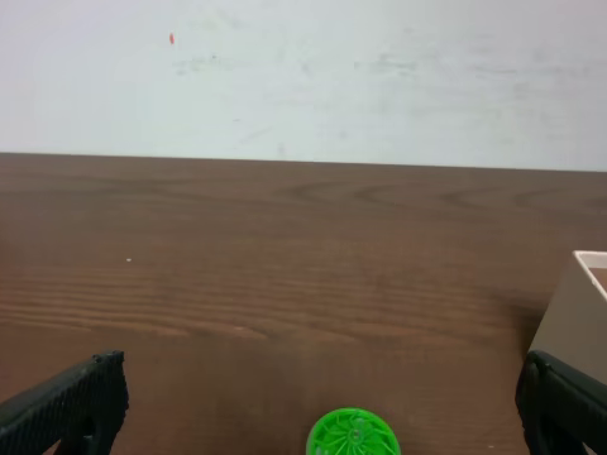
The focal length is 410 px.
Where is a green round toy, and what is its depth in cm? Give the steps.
Position in the image: (352, 431)
Edge pixels: (311, 431), (392, 431)
Size in the image = 392 - 311 = 81 px
Real size ~ 4.6 cm
Depth = focal length * real size / size in the image = 410 * 4.6 / 81 = 23.3 cm
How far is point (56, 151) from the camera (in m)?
0.602
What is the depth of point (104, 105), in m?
0.563
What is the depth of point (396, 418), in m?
0.267
